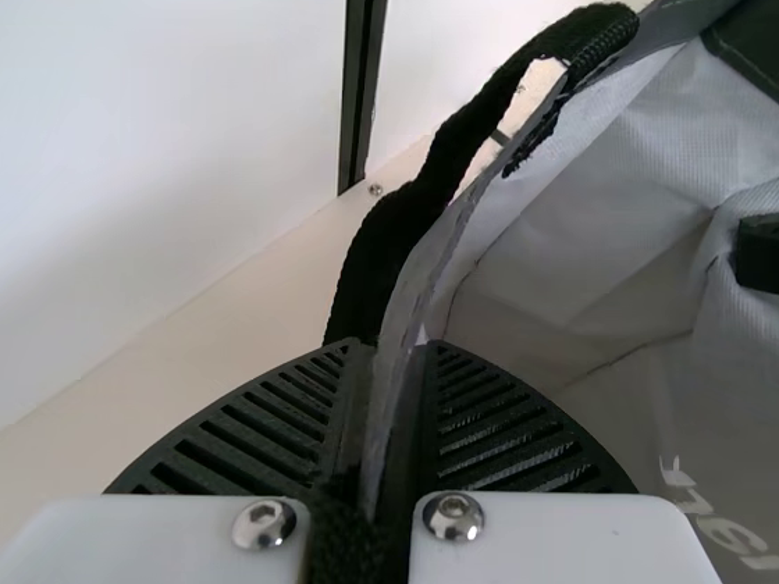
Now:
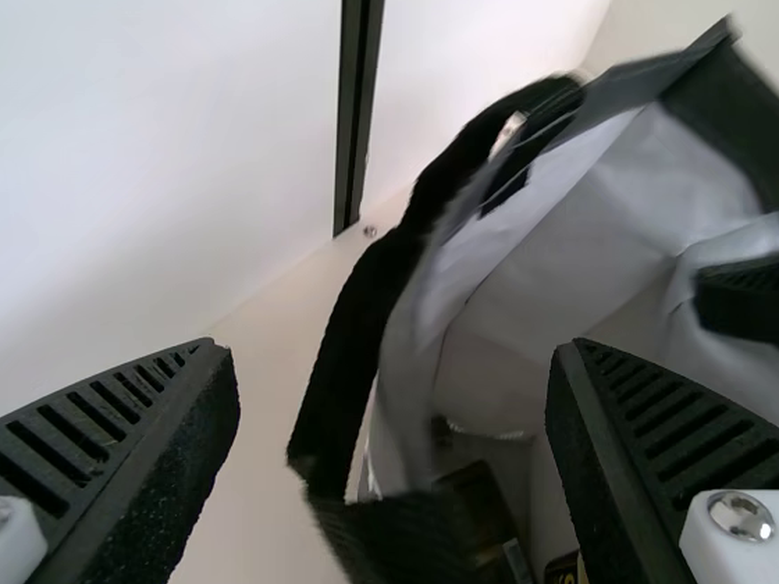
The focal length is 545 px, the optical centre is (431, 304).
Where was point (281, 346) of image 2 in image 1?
[284, 309]
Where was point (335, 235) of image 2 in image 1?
[340, 193]
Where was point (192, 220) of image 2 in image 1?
[192, 174]
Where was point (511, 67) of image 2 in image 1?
[523, 23]
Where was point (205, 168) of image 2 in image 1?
[204, 120]
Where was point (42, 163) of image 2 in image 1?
[32, 106]
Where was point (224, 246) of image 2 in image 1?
[225, 204]
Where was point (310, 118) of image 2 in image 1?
[315, 70]
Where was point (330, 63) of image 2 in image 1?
[336, 9]
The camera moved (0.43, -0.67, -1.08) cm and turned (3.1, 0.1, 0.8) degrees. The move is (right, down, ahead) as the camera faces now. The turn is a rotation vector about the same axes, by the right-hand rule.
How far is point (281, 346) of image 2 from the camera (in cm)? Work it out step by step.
Same point in image 1: (284, 309)
Lens distortion: small
Without the rotation = (284, 309) rotated by (-3.1, -0.1, -0.8) degrees = (283, 341)
Shift in y = 341 - 346 = -5 px, too small to triangulate
Depth by eye ≈ 49.4 cm
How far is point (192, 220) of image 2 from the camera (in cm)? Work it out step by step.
Same point in image 1: (192, 174)
Lens distortion: small
Without the rotation = (192, 174) rotated by (-3.1, -0.1, -0.8) degrees = (192, 208)
Shift in y = 208 - 220 = -12 px
Pixels from centre = 208 - 304 = -96 px
Depth = (focal length × move down - pixels from centre × move ahead) / shift = (545 × (-0.67) - (-96) × (-1.08)) / (-12) = (-365.15 - 103.68) / (-12) = -468.83 / (-12) = 39.1 cm
